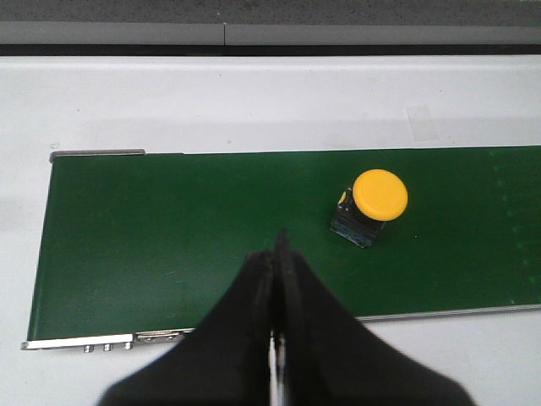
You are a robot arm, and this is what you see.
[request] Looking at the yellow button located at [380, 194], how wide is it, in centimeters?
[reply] 3.8 cm or so.
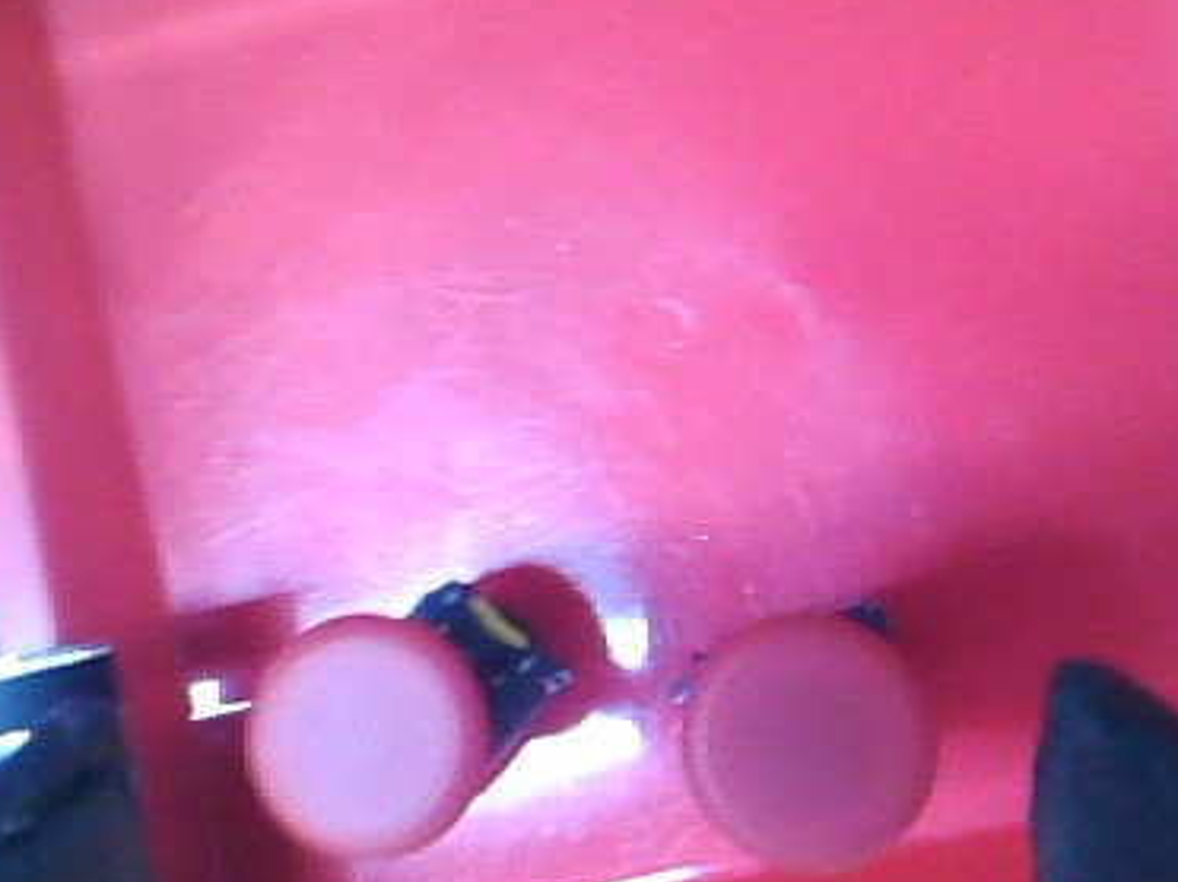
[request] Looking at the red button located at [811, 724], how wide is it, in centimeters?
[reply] 3.6 cm or so.
